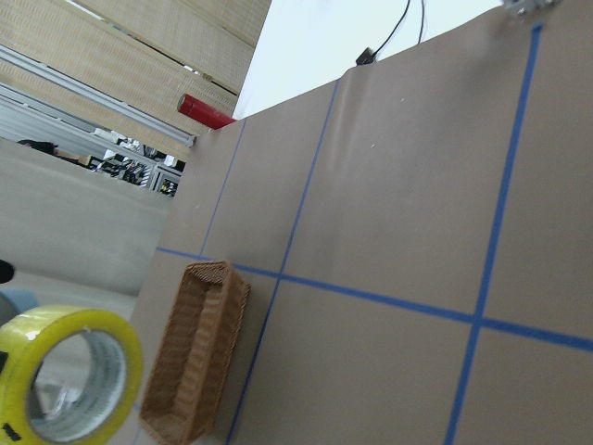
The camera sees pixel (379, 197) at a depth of 64.6 cm.
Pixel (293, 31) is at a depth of 134.2 cm.
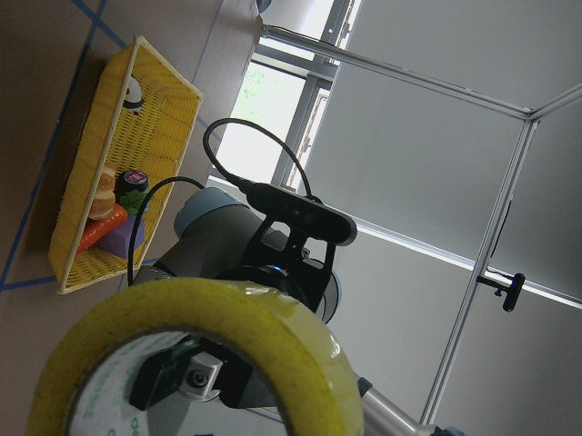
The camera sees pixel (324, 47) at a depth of 136.8 cm.
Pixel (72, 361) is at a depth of 14.1 cm.
